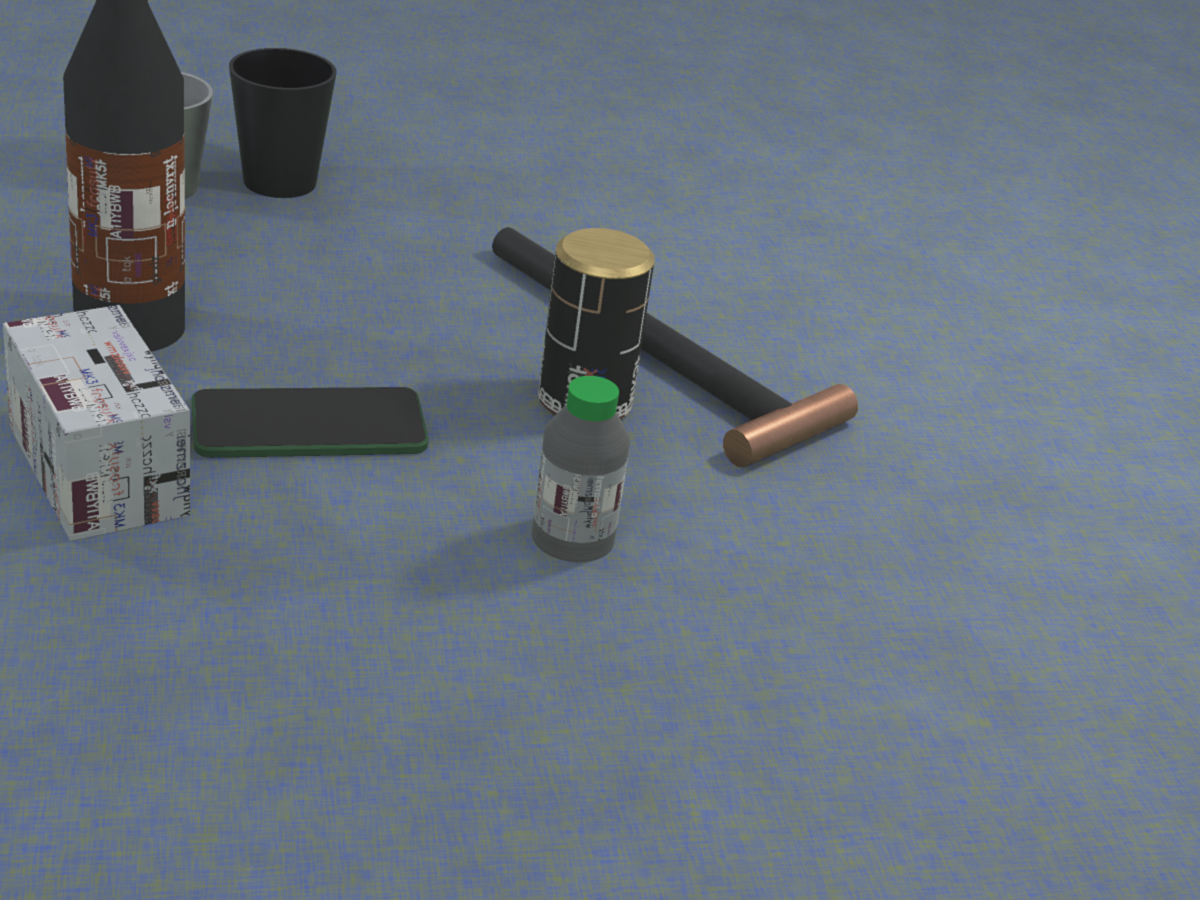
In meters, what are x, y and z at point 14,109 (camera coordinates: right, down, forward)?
(-0.500, -0.291, 1.550)

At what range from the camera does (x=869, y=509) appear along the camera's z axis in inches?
47.25

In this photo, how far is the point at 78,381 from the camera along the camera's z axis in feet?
3.516

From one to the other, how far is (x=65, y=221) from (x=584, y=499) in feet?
1.794

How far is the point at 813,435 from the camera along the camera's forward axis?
1.256m

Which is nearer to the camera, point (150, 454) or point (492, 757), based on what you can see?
point (492, 757)

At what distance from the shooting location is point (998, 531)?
1.197 m

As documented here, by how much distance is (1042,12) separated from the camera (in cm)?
209.9

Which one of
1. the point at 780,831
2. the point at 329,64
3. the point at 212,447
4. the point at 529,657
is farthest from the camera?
the point at 329,64

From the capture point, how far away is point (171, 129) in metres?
1.179

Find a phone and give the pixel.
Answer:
(307, 422)

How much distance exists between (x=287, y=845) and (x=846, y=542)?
43.6 cm

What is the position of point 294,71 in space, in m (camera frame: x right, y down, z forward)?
(-0.250, -0.309, 1.482)

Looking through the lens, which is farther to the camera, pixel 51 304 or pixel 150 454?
pixel 51 304

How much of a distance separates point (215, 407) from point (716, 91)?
2.501ft

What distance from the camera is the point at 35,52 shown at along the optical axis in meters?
1.656

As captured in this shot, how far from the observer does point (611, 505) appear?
110.0cm

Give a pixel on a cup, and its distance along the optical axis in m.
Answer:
(281, 118), 1.424 m

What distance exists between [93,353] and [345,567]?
0.664 ft
